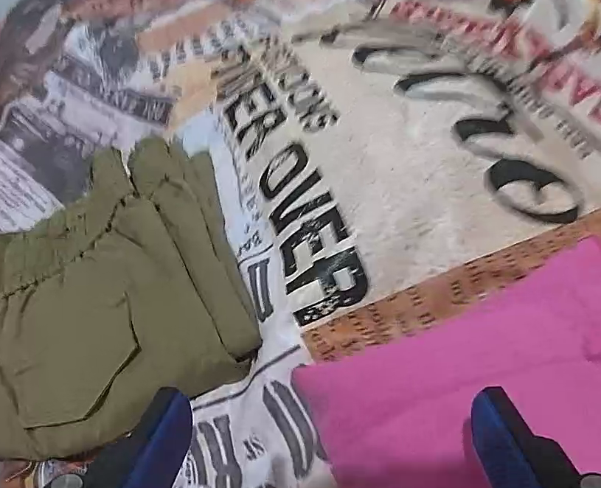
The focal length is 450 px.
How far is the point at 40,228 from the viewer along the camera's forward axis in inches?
13.18

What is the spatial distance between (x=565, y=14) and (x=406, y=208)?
23.3cm

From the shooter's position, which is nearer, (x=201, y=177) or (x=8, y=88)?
(x=201, y=177)

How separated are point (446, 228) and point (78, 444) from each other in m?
0.25

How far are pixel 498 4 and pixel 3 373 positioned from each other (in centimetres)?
49.3

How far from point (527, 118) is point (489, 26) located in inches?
5.10

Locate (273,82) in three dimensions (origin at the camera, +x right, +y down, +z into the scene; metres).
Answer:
(-0.021, -0.120, 0.321)

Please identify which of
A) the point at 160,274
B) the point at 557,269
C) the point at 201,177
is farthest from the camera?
the point at 201,177

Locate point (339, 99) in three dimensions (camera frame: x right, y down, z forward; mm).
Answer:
(25, -95, 287)

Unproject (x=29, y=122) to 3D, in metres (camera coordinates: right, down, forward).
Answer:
(-0.297, -0.137, 0.420)

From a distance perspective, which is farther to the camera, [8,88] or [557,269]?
[8,88]

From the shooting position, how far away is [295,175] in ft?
0.89

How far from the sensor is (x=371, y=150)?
0.26m

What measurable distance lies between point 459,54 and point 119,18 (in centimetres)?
39.2

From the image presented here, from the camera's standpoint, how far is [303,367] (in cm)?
19.8

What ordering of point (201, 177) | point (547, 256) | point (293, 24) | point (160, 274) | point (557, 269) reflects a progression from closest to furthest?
1. point (557, 269)
2. point (547, 256)
3. point (160, 274)
4. point (201, 177)
5. point (293, 24)

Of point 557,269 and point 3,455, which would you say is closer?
point 557,269

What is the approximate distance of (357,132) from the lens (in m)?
0.27

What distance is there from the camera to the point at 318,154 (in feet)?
0.88

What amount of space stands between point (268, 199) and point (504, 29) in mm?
242

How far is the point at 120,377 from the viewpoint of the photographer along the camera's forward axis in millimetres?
237

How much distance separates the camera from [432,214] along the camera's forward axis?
0.753 feet

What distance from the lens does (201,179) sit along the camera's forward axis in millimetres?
308
